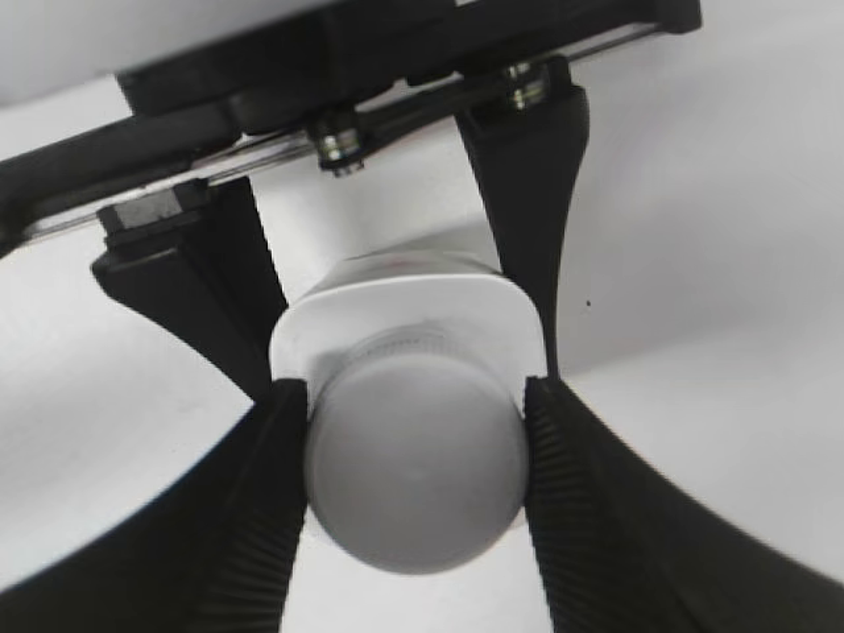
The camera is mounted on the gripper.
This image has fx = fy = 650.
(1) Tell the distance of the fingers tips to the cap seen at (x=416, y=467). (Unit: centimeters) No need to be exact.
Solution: 2
